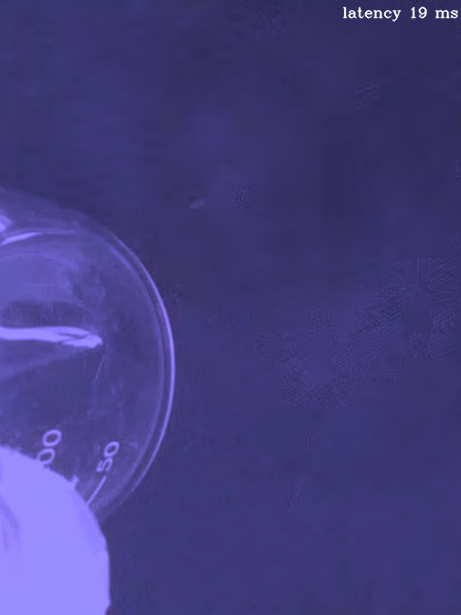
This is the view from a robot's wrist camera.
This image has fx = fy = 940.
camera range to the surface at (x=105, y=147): 0.230 m
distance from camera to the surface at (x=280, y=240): 0.202 m
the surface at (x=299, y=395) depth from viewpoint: 0.198 m
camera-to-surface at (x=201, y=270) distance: 0.212 m
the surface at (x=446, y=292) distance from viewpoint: 0.181 m
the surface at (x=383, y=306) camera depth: 0.188 m
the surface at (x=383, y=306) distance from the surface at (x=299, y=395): 0.027 m
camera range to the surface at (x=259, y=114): 0.206 m
